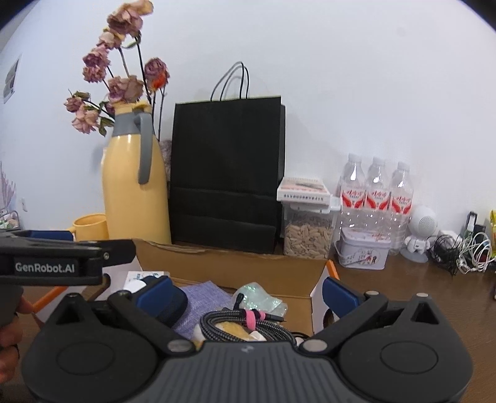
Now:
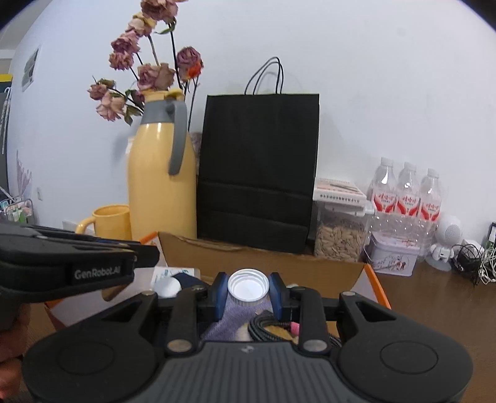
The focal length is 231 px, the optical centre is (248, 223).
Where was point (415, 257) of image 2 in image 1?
[387, 251]
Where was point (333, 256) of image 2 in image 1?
[302, 254]
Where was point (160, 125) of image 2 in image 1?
[129, 136]
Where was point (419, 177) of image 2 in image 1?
[389, 171]
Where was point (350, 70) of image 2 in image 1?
[316, 69]
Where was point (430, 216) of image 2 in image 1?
[402, 209]
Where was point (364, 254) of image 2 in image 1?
[335, 250]
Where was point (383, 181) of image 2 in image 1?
[351, 178]
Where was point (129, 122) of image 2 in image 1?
[104, 134]
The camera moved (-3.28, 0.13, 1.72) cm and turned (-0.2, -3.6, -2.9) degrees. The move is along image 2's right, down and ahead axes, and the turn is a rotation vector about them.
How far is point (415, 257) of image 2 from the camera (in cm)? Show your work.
In image 1: (387, 251)
Lens distortion: too large to triangulate
Depth by eye ≈ 37.5 cm
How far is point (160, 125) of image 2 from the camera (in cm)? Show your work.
In image 1: (129, 136)
Lens distortion: too large to triangulate
Depth by eye ≈ 36.1 cm
